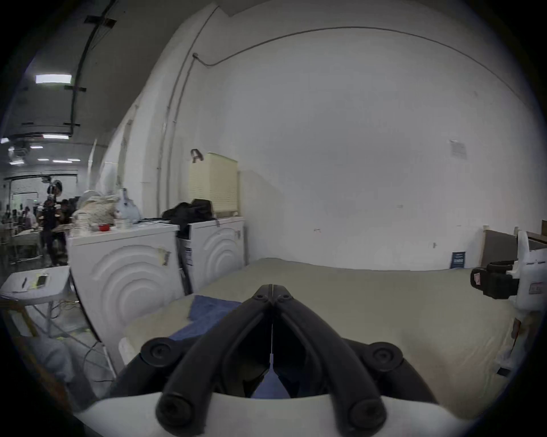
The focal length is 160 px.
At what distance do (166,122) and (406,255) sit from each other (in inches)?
102.33

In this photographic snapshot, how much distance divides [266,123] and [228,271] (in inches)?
51.46

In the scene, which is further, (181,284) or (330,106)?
(330,106)

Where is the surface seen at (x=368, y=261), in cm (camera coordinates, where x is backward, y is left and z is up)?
(-105.1, -70.4, -31.9)

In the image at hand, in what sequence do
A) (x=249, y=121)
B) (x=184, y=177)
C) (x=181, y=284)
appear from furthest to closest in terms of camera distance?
1. (x=184, y=177)
2. (x=249, y=121)
3. (x=181, y=284)

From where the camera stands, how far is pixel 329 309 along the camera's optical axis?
58.8 centimetres

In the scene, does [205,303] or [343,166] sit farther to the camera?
[343,166]

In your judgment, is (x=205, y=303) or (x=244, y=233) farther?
(x=244, y=233)

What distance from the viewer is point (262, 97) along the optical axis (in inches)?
51.49

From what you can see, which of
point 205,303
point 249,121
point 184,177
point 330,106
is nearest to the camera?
point 205,303

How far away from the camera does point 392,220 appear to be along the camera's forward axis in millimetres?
967

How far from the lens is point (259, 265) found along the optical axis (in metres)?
1.149

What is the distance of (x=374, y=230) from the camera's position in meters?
1.028

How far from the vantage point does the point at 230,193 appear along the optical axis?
4.261 ft

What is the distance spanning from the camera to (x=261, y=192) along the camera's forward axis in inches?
54.47

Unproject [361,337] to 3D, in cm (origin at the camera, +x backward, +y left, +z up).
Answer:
(-38.7, -28.7, -39.2)

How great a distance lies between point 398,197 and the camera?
36.86 inches

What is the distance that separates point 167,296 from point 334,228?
45.94 inches

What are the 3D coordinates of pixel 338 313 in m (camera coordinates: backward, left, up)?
(-0.545, -0.260, -0.382)

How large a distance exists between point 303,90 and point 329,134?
20.59 inches

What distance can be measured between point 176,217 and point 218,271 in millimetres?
460

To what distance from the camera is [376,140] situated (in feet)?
3.167

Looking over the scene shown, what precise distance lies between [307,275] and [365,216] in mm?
593
